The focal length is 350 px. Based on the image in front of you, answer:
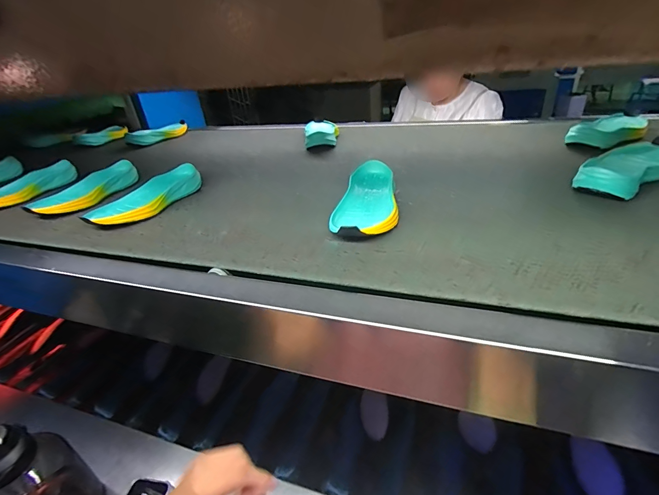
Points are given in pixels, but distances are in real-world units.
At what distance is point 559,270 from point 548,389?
0.340 m

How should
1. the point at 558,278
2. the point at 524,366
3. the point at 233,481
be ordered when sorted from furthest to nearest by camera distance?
the point at 524,366 → the point at 558,278 → the point at 233,481

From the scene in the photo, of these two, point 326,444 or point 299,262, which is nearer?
point 299,262

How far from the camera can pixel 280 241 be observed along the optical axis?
18.23 inches

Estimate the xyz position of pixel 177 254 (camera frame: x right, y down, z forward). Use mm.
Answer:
(-208, 10, 479)

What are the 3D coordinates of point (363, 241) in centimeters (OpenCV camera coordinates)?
(4.4, -0.8, 45.9)

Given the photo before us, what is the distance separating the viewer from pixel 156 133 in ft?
3.401

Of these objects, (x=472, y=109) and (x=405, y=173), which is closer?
(x=405, y=173)

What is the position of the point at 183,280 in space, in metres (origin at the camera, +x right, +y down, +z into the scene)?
(-0.168, 0.038, 0.403)

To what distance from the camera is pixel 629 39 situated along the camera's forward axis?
0.297 ft

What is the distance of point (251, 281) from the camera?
38.9 centimetres

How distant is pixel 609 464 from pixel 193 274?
2.367ft

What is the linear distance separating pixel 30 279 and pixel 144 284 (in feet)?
0.831

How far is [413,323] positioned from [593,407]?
472mm

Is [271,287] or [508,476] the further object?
[508,476]

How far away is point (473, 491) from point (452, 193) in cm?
54.3

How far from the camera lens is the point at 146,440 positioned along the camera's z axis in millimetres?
696

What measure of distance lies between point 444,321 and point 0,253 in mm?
635

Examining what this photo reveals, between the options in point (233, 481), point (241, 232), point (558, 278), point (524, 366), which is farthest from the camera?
point (524, 366)

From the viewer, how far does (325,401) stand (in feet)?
2.483

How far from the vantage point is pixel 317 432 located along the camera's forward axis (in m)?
0.710

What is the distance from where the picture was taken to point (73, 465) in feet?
2.017

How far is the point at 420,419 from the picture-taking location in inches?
27.24
